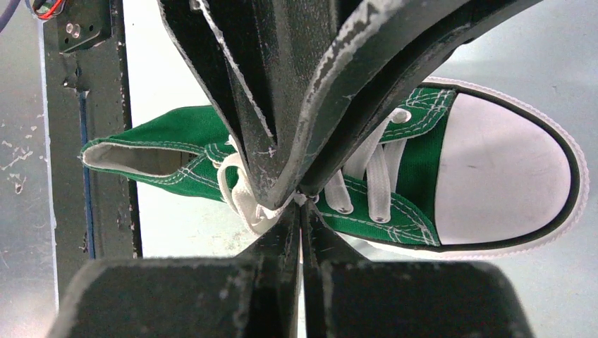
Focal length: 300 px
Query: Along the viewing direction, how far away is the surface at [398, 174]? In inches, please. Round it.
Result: Approximately 6 in.
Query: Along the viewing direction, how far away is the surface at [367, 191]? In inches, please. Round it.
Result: Approximately 5 in.
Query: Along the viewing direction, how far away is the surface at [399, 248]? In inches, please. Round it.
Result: Approximately 6 in.
